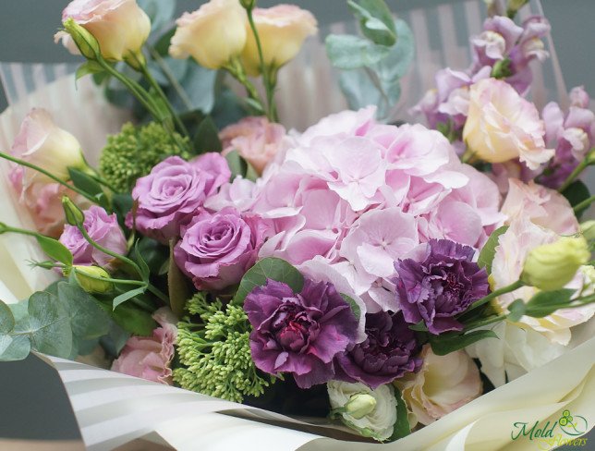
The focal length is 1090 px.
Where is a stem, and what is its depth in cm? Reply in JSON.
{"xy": [263, 69], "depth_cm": 72.1}
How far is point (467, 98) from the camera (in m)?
0.687
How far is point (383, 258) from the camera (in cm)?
58.0
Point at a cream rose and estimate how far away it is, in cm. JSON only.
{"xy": [503, 126], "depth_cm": 65.0}
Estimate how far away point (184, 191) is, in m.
0.632
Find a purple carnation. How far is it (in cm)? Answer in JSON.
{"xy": [299, 329], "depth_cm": 55.8}
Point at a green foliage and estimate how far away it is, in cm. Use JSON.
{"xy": [217, 352], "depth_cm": 58.1}
